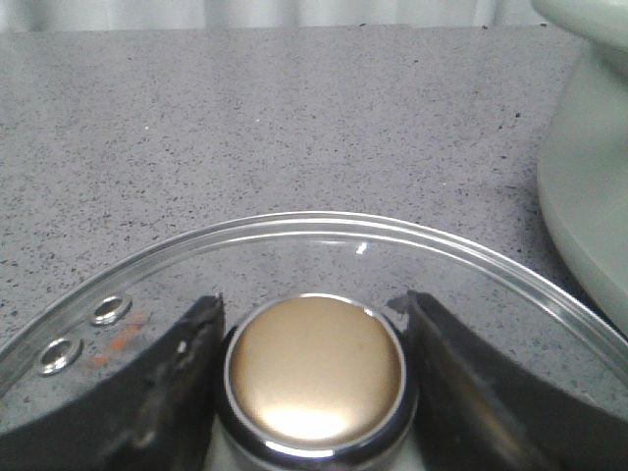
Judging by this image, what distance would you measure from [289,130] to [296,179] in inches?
2.40

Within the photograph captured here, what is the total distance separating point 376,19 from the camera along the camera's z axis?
1.686ft

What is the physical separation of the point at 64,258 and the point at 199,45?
296 millimetres

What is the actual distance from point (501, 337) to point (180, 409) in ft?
0.497

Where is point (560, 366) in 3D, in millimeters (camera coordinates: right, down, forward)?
(93, 57, 184)

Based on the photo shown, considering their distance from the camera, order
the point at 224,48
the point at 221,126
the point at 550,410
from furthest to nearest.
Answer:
the point at 224,48
the point at 221,126
the point at 550,410

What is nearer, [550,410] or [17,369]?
[550,410]

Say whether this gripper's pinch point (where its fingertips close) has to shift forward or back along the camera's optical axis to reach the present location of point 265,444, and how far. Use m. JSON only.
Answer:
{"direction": "back", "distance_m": 0.021}

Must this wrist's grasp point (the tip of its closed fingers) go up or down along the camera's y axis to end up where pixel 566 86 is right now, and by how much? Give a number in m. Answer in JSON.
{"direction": "up", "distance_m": 0.086}

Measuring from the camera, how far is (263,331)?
11.5 cm

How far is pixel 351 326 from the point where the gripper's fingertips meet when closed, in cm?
1.1

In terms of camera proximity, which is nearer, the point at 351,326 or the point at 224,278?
the point at 351,326

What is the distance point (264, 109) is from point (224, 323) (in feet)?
0.882

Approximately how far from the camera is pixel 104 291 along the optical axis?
0.215 m

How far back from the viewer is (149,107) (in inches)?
14.17

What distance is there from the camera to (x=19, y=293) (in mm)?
214

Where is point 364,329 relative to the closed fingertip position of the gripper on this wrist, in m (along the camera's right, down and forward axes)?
(0.013, -0.006, 0.001)

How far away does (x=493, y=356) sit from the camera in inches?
3.30

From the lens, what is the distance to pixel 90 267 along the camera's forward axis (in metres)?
0.227

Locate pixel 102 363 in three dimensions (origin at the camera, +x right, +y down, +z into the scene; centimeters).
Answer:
(-8.1, 5.6, 18.6)

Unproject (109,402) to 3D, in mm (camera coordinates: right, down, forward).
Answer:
(-28, 26, 68)

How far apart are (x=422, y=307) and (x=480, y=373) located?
28 mm

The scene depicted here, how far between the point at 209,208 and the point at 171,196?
2.6 centimetres

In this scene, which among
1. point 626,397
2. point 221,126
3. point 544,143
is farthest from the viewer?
point 221,126

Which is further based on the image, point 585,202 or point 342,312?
point 585,202

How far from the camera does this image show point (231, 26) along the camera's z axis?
0.507m

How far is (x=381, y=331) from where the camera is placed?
0.384ft
